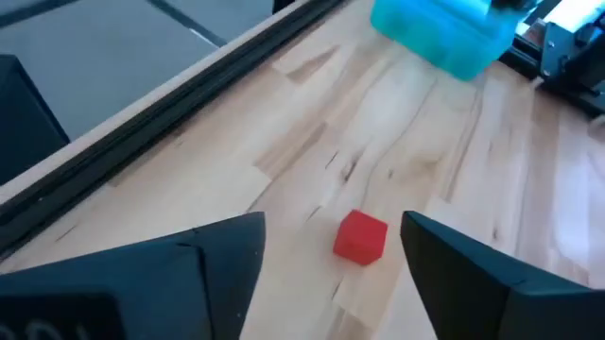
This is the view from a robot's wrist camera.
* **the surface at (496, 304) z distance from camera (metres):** 0.06
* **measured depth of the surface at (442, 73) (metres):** 0.43
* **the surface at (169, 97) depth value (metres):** 0.27
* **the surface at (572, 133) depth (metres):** 0.43
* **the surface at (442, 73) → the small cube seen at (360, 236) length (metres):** 0.31
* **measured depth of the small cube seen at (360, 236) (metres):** 0.23
